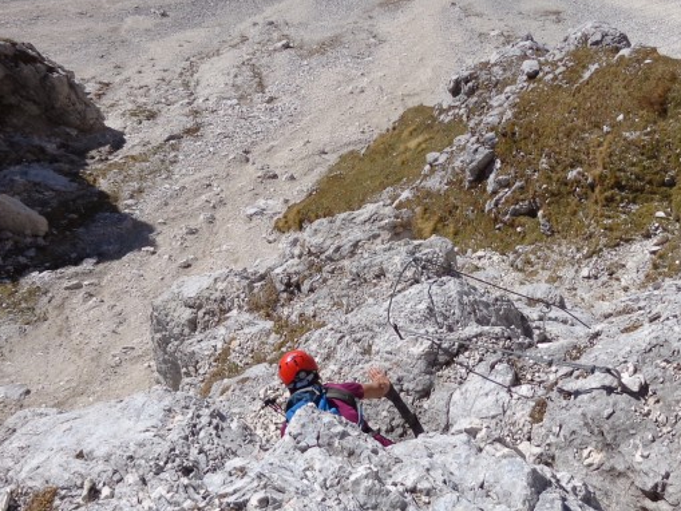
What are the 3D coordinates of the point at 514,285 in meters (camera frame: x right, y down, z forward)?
(4.50, 0.77, 17.17)

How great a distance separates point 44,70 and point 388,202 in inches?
974

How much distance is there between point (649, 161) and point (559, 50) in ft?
25.9

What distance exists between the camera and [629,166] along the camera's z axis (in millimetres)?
18115

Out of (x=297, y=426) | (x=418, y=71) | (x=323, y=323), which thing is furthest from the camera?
(x=418, y=71)

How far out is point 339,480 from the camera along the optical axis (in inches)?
278

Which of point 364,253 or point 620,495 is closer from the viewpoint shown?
point 620,495

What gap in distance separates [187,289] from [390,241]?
5.28m

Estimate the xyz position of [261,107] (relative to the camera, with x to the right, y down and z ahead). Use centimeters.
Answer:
(-428, -827, 3855)

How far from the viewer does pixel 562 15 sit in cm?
4078

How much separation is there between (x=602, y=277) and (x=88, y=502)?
41.1 ft

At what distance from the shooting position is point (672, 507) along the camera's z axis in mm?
8000

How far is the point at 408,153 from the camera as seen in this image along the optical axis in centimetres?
2594

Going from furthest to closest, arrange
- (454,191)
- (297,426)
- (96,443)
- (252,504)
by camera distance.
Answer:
(454,191) → (96,443) → (297,426) → (252,504)

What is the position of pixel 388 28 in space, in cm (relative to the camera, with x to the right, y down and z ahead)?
(323, -1473, 4391)

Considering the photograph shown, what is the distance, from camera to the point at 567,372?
9904mm

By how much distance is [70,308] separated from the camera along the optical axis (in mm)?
26285

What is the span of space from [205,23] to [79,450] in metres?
44.8

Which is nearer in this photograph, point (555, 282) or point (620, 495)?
point (620, 495)

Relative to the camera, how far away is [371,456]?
26.3 feet

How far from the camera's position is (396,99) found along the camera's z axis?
115ft

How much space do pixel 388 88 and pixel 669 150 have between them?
20.4m

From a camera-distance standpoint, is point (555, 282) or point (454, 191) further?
point (454, 191)
